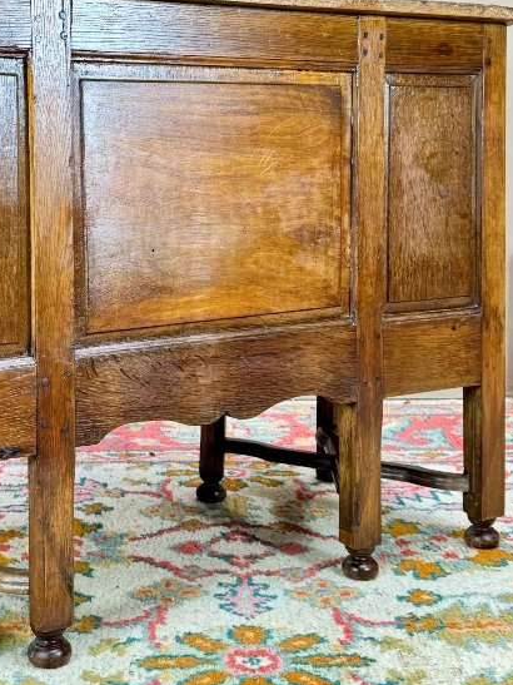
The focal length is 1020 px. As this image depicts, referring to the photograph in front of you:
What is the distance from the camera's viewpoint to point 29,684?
1.81 metres

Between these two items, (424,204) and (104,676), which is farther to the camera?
(424,204)

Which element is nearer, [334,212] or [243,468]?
[334,212]

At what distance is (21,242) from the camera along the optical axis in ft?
5.65

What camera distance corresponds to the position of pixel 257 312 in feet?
6.78

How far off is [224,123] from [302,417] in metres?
1.96

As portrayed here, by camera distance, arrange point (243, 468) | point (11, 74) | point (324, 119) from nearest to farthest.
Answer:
1. point (11, 74)
2. point (324, 119)
3. point (243, 468)

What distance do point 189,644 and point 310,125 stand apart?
1.02 meters

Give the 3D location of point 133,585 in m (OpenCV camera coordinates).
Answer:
(-0.26, 0.50, 2.23)

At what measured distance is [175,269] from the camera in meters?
1.93

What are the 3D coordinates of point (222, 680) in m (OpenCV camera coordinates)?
(-0.06, 0.56, 1.85)

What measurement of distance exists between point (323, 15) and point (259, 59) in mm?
185

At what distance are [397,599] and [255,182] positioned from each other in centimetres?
89

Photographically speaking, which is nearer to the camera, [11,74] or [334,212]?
[11,74]

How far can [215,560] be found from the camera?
2.39m

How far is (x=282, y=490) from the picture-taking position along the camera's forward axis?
291cm

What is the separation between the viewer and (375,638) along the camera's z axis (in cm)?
203

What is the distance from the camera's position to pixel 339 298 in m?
2.18

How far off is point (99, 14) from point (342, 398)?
960 millimetres

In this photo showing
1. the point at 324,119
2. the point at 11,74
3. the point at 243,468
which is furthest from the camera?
the point at 243,468

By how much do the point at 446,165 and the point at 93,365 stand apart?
0.96 m

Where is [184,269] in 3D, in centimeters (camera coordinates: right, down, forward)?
(-14, -14, 194)

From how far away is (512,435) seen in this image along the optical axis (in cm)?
356
